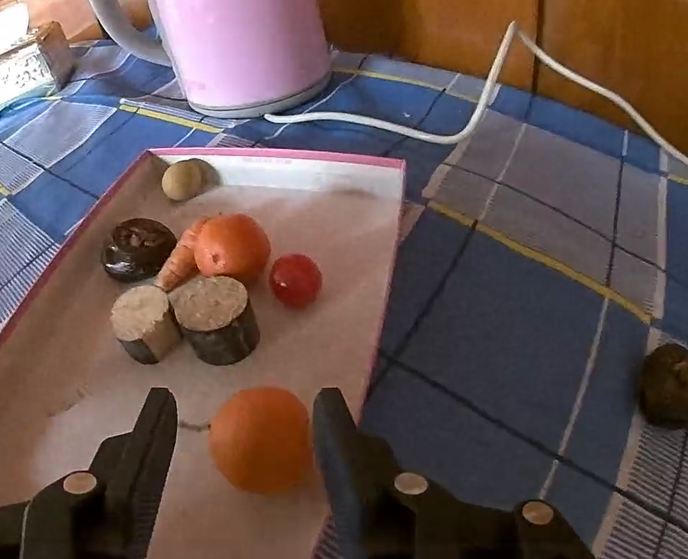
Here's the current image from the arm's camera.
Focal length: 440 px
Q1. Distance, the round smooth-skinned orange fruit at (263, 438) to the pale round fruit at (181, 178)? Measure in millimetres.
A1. It's about 197 millimetres.

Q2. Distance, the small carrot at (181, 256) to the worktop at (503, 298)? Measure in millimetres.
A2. It's about 178 millimetres.

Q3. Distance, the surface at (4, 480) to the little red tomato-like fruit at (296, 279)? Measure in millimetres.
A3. It's about 181 millimetres.

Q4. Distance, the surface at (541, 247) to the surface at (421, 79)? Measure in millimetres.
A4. It's about 217 millimetres.

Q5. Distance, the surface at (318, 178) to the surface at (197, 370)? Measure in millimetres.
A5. It's about 143 millimetres.

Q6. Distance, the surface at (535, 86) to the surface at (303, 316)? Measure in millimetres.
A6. It's about 352 millimetres.

